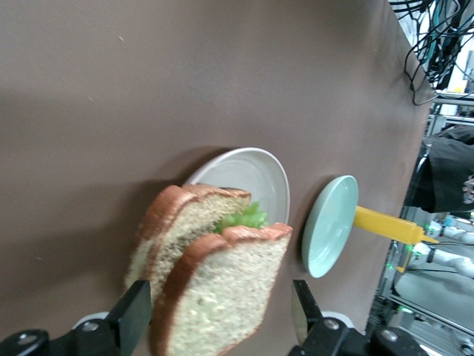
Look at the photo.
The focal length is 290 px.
The lateral offset of the slice at (x=183, y=214) from the gripper fingertips is 3 cm left.
Projected onto the approach axis, the distance from the fingertips to the slice at (x=183, y=214) comes to 3 cm.
From the hand camera's perspective, the slice at (x=183, y=214) is offset from the gripper centerline by 4 cm up.
